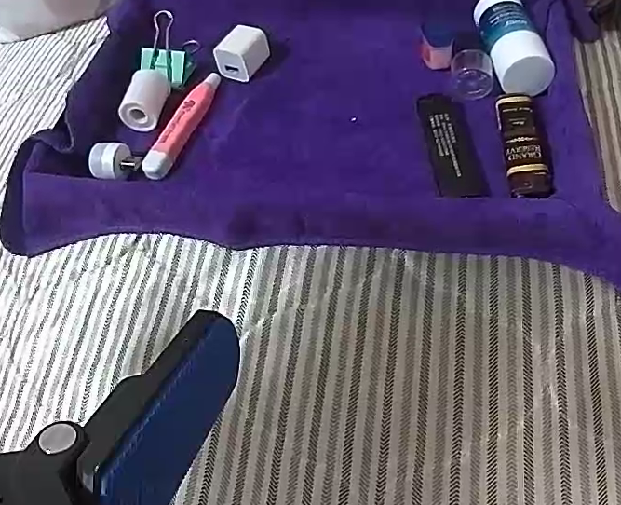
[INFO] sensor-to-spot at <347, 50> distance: 384 millimetres.
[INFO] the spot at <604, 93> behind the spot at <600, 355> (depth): 84 millimetres.
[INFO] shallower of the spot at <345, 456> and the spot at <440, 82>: The spot at <345, 456>.
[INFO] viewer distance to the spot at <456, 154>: 306 millimetres.
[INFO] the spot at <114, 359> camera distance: 297 millimetres.
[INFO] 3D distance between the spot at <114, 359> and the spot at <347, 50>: 254 millimetres.
